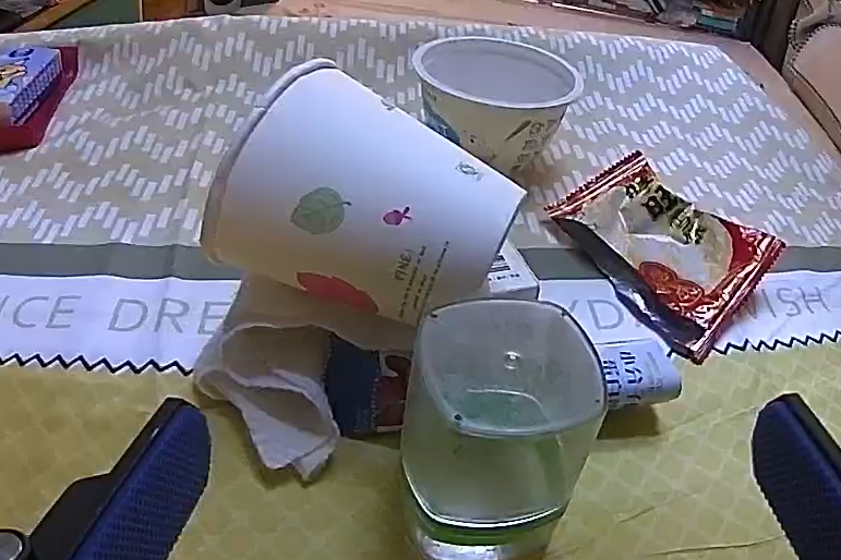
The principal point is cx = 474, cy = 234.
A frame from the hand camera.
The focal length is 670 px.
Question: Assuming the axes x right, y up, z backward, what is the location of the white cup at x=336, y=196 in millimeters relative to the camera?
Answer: (-39, 8, -191)

